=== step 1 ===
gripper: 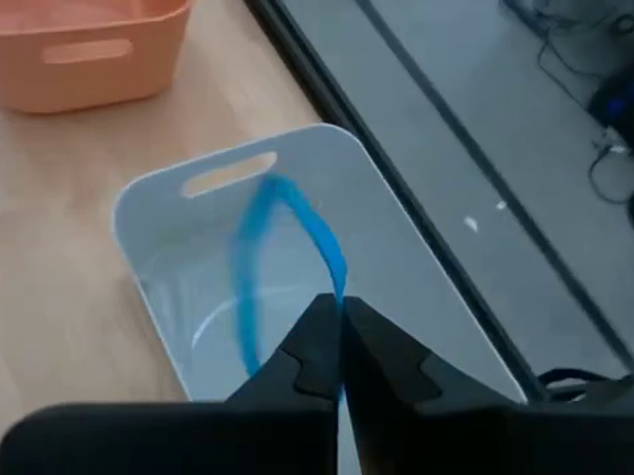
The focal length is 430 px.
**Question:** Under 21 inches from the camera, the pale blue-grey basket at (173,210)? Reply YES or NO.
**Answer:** YES

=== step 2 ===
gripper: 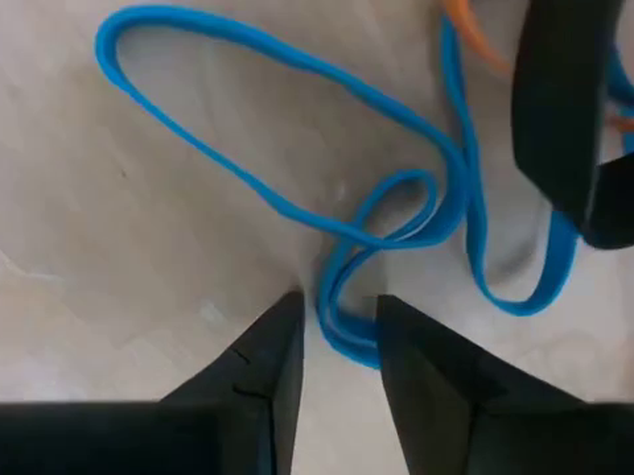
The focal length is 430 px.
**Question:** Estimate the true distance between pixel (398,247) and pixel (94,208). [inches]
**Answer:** approx. 2.7 inches

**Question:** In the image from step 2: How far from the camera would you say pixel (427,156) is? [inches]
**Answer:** approx. 3.7 inches

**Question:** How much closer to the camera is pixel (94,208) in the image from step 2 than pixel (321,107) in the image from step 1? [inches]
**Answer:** 10.2 inches

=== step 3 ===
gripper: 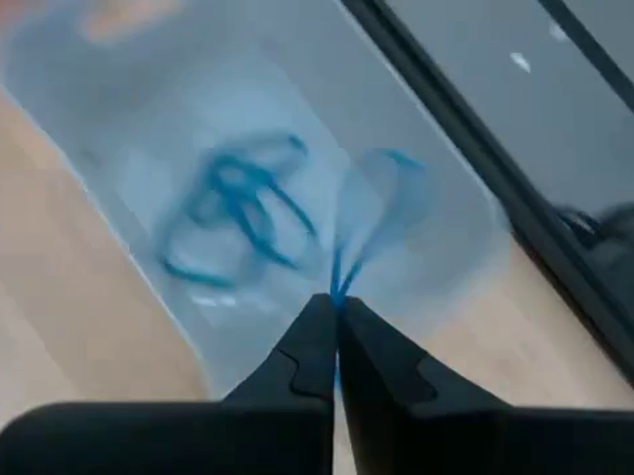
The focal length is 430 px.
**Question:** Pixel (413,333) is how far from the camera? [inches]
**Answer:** approx. 9.8 inches

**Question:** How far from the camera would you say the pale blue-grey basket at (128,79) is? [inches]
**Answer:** approx. 9.9 inches

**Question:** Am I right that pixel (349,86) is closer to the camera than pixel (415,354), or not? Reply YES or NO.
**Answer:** NO

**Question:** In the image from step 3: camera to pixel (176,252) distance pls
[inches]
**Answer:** approx. 9.3 inches

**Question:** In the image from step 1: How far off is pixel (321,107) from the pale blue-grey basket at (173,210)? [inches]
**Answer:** approx. 6.7 inches

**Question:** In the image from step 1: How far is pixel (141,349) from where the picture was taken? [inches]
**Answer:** approx. 9.4 inches

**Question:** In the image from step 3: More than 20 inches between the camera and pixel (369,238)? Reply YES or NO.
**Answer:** NO

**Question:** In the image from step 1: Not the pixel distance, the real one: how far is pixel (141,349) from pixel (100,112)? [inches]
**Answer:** approx. 6.6 inches

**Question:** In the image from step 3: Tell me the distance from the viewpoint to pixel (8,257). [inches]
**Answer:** approx. 8.8 inches

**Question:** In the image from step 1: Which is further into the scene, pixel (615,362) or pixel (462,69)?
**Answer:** pixel (462,69)

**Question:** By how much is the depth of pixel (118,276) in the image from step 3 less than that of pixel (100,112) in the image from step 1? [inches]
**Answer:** 2.3 inches

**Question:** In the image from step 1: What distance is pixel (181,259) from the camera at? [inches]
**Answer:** approx. 10.4 inches

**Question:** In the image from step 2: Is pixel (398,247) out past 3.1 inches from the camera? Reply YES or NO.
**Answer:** YES

